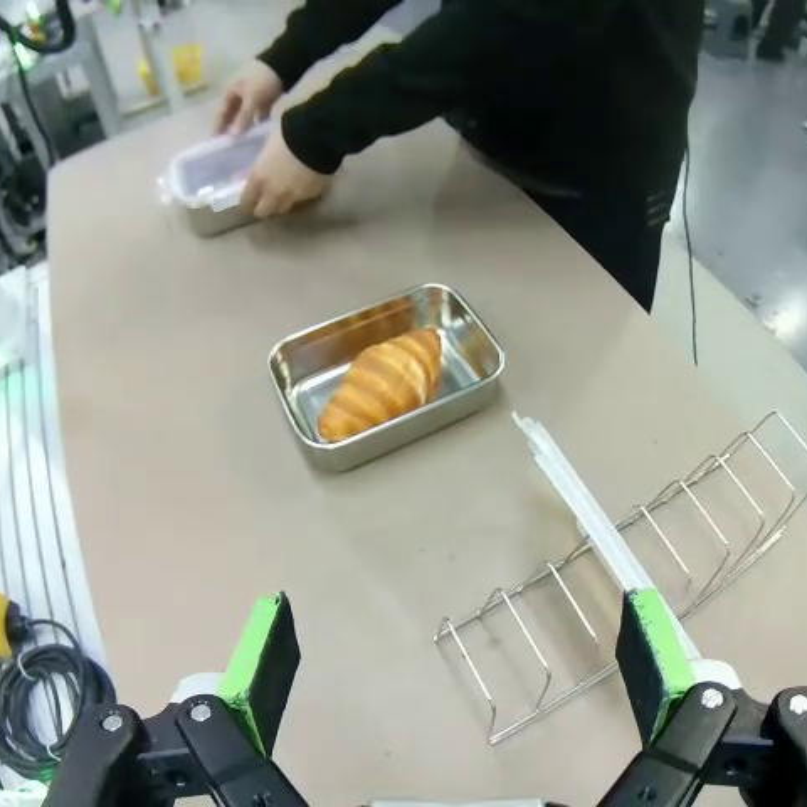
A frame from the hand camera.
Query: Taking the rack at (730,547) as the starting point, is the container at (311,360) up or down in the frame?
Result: Up
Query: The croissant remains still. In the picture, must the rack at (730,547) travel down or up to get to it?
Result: Up
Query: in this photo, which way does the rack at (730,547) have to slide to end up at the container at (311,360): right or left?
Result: Left
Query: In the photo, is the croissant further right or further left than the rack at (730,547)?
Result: Left
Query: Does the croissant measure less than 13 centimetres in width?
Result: Yep
